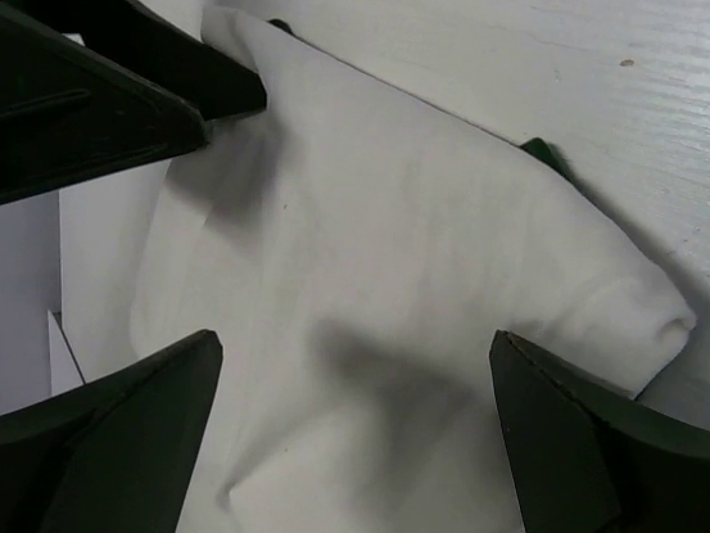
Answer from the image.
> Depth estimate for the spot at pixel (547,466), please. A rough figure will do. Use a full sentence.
The spot at pixel (547,466) sits 10 cm from the camera.
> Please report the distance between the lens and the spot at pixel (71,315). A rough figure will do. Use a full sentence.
From where the picture was taken, the spot at pixel (71,315) is about 69 cm away.
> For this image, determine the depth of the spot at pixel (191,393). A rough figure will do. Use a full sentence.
The estimated depth of the spot at pixel (191,393) from the camera is 13 cm.
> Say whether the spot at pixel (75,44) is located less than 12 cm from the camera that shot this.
no
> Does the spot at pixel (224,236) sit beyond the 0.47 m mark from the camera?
no
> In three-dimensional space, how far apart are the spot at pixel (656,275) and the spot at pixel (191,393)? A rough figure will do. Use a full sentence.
The 3D distance between the spot at pixel (656,275) and the spot at pixel (191,393) comes to 12 cm.
